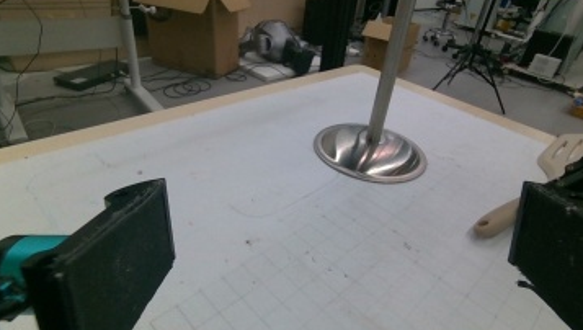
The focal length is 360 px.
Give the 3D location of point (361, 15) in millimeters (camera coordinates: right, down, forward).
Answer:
(699, -1482, 3528)

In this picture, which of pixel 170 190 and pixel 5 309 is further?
pixel 170 190

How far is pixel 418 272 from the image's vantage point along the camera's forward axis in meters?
0.300

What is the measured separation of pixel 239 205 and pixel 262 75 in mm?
2101

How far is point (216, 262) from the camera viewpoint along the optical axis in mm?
292

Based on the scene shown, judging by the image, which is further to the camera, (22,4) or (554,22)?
(554,22)

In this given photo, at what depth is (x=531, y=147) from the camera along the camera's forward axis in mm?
529

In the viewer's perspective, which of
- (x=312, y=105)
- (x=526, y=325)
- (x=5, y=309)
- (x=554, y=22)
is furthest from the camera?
(x=554, y=22)

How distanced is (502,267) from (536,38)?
3.620m

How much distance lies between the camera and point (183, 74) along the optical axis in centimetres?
234.5

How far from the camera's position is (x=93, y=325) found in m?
0.059

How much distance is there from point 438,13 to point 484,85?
1293 millimetres

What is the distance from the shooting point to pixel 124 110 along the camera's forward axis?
1.885 metres

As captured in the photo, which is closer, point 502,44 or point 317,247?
point 317,247

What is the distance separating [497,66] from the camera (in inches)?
124.39

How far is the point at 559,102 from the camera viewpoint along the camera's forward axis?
8.939 ft

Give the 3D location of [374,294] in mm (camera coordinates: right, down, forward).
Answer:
(66, 104, 277)

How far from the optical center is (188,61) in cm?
233.2

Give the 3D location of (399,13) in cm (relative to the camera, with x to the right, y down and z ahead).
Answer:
(11.4, -15.9, 37.3)

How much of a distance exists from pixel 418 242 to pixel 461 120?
34.6 cm

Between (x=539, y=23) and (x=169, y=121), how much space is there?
12.595ft

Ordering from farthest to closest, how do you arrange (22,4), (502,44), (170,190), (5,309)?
1. (502,44)
2. (22,4)
3. (170,190)
4. (5,309)

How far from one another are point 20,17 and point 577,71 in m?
4.383
